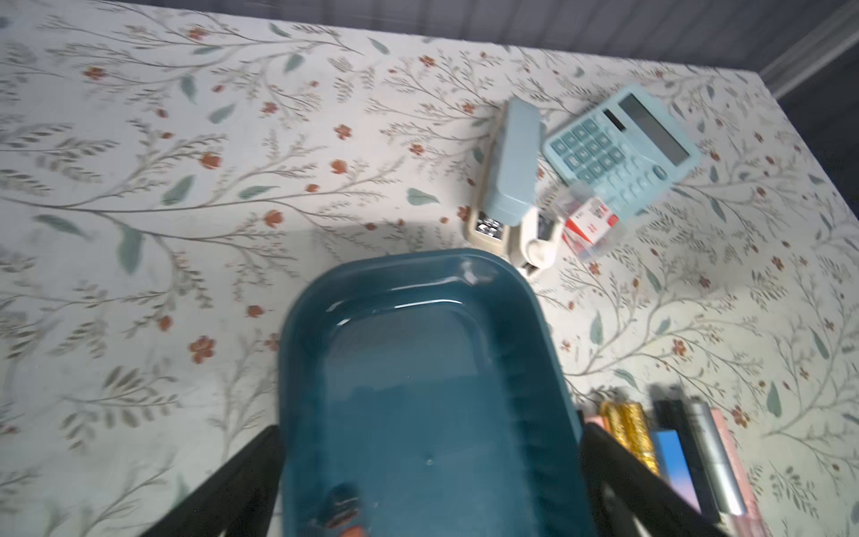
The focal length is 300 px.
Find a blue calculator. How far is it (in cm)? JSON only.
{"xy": [624, 148], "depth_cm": 34.4}
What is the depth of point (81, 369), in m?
0.19
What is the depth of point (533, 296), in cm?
20.3
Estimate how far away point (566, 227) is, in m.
0.29
